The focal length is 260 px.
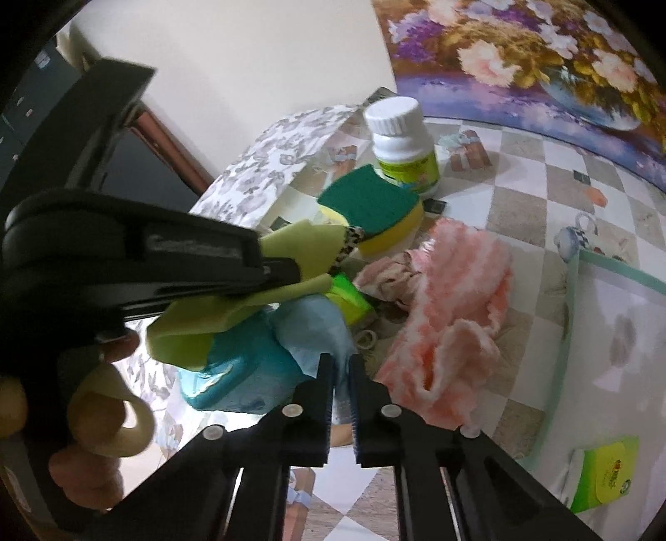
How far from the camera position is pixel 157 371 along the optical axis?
300 mm

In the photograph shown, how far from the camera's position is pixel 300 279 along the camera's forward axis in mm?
153

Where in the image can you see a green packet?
(604,475)

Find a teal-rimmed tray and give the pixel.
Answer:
(577, 291)

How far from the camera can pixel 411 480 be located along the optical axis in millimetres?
49

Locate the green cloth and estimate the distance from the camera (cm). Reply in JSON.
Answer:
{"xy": [300, 250], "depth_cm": 16.8}

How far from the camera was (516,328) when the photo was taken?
160 millimetres

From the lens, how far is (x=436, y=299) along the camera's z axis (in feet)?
0.528

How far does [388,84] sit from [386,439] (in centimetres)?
56.3

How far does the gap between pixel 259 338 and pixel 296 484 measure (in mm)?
134

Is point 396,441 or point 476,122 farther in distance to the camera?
point 476,122

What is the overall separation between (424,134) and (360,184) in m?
0.089

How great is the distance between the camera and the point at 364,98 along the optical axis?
1.429ft

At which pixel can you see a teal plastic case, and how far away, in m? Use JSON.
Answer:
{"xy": [233, 371], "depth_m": 0.136}

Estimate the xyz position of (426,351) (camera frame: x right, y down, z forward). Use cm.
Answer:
(5.2, 3.4, 14.0)

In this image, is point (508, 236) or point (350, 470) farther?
point (508, 236)

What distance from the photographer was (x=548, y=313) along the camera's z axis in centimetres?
15.2

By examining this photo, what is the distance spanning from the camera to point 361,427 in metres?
0.075

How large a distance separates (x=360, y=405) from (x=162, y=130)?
152.1cm

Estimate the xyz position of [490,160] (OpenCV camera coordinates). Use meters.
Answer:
(0.186, -0.161, 0.238)

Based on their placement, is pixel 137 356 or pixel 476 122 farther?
pixel 137 356

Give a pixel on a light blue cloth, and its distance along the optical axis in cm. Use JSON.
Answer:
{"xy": [316, 329], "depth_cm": 14.0}
